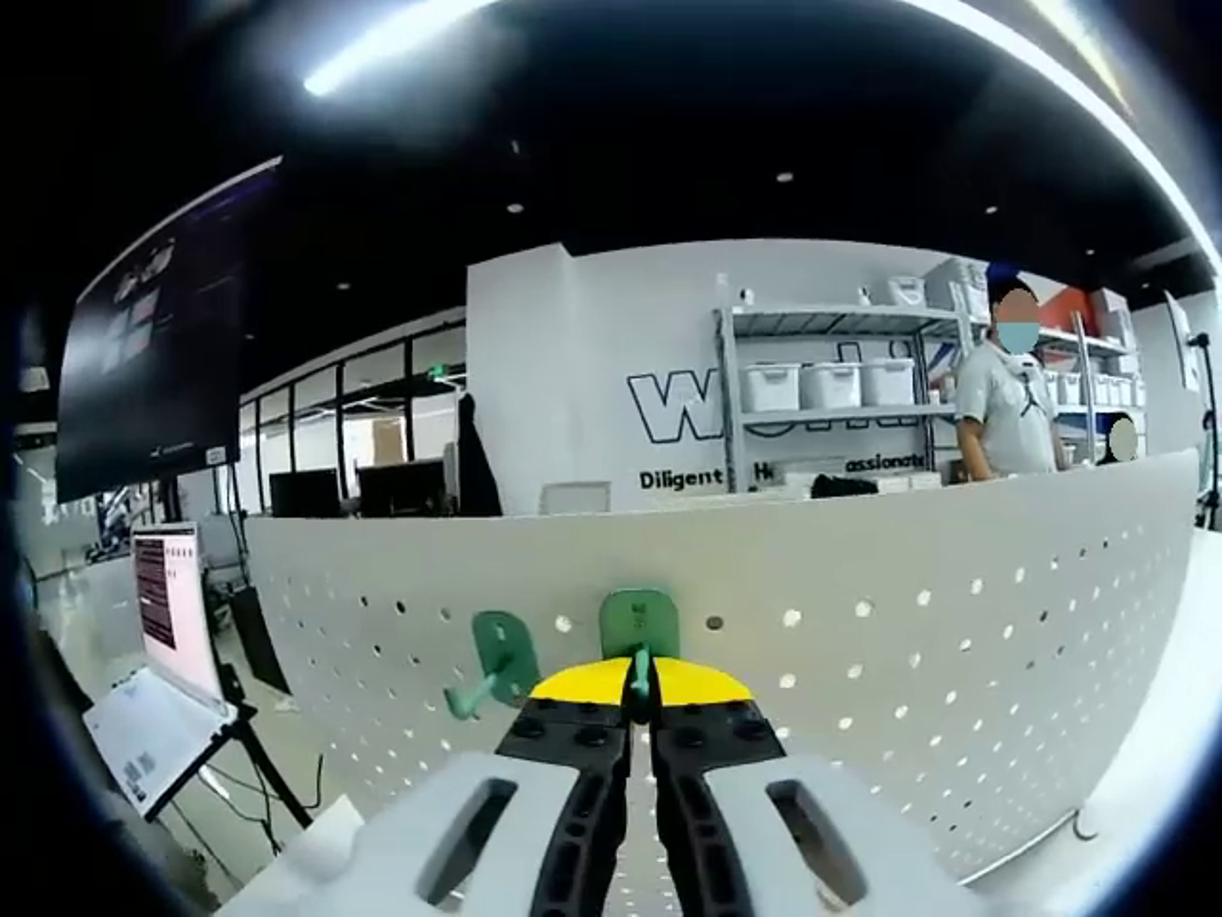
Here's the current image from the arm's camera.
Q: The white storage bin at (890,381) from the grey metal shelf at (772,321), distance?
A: About 765 mm
